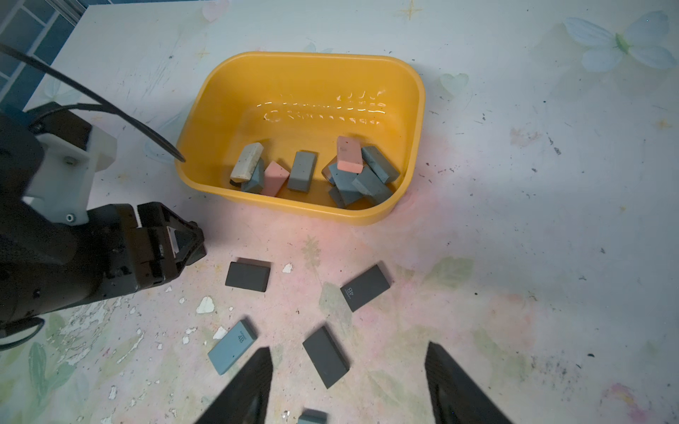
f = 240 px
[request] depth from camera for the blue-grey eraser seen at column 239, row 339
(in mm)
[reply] The camera is 242 mm from the blue-grey eraser seen at column 239, row 339.
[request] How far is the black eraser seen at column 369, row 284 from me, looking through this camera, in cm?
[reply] Estimated at 23.8 cm.
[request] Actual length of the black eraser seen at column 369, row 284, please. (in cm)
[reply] It's 4.4 cm long.
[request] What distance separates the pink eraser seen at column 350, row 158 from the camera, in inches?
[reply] The camera is 9.4 in from the pink eraser seen at column 350, row 158.
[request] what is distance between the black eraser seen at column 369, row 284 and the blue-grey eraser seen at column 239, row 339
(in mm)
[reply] roughly 142 mm
